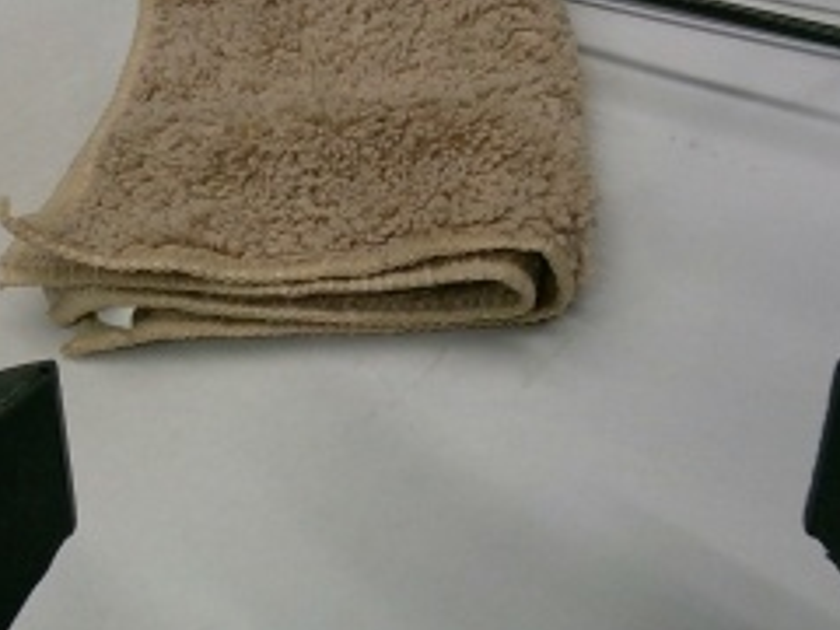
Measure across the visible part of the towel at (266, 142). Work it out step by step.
Real span ≈ 12.5 cm
Endpoints: (77, 156), (586, 120)
Span in the image = √((586 - 77)² + (156 - 120)²) = 510 px
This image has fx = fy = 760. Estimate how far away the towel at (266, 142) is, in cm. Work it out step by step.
Distance from the camera = focal length × real span / span in the image = 760 × 12.5 / 510 = 18.6 cm
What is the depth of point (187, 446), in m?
0.156
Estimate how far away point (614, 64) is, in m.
0.201
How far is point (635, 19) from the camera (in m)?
0.211
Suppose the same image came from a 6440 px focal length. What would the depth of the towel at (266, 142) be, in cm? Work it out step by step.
Distance from the camera = focal length × real span / span in the image = 6440 × 12.5 / 510 = 157.8 cm
